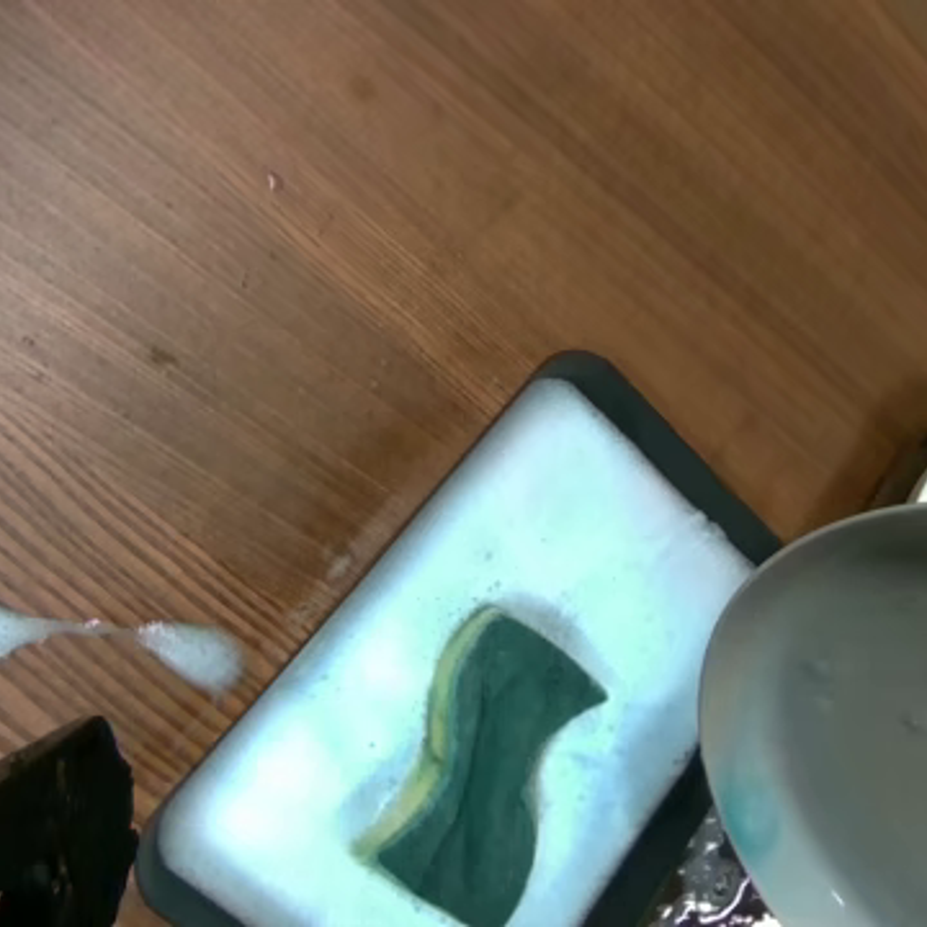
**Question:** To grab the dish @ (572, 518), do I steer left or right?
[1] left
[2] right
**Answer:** [2] right

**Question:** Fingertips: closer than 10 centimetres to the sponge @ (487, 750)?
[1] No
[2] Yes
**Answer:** [1] No

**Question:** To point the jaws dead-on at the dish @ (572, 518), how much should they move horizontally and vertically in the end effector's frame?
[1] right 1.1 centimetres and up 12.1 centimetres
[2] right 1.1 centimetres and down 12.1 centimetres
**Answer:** [2] right 1.1 centimetres and down 12.1 centimetres

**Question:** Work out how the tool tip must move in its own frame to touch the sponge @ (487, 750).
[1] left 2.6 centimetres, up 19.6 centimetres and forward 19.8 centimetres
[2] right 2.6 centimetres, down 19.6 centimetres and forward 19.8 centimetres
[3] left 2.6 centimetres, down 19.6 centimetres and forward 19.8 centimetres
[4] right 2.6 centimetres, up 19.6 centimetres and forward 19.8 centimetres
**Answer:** [3] left 2.6 centimetres, down 19.6 centimetres and forward 19.8 centimetres

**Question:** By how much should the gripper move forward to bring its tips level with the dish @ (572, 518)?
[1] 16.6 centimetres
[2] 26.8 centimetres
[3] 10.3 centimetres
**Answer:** [2] 26.8 centimetres

